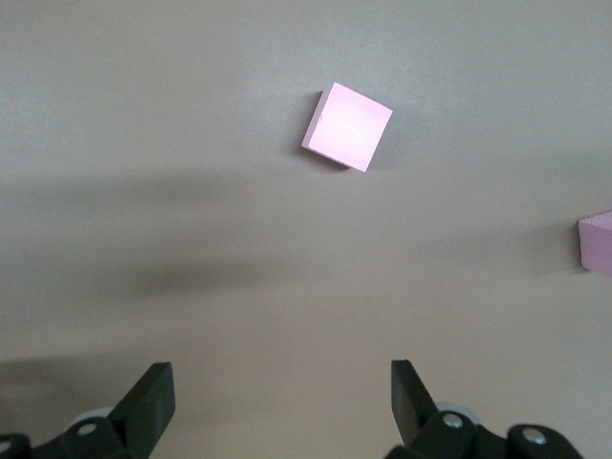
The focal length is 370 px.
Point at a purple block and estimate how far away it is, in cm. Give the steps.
Pixel: (347, 126)
Opposite edges: (332, 158), (360, 95)
Size in the image = √((360 − 332)² + (158 − 95)²) = 69 px
True size ≈ 6.0 cm
Depth = focal length × true size ÷ size in the image = 370 × 6.0 ÷ 69 = 32.2 cm
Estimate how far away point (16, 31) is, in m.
0.334
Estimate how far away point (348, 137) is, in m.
0.332
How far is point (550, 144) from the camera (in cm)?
41.6
